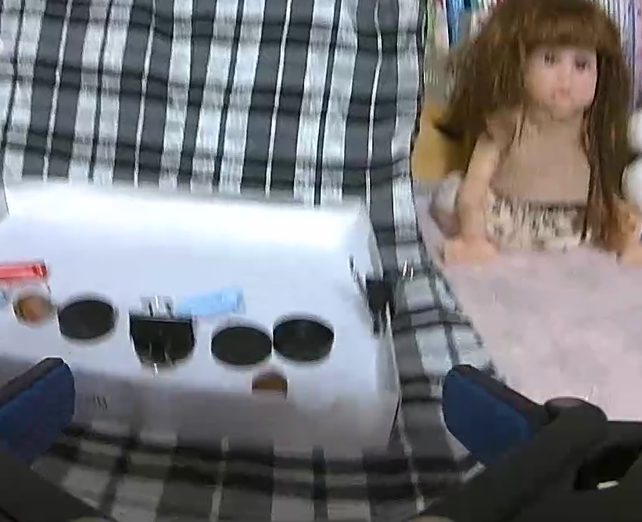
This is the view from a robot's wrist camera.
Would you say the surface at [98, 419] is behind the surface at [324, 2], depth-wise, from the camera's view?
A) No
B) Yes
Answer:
A
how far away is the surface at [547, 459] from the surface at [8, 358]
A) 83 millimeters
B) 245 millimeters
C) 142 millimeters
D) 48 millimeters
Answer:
B
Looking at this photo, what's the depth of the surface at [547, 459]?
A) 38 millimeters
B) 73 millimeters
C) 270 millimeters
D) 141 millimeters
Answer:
B
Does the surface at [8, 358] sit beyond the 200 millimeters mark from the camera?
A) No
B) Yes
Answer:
B
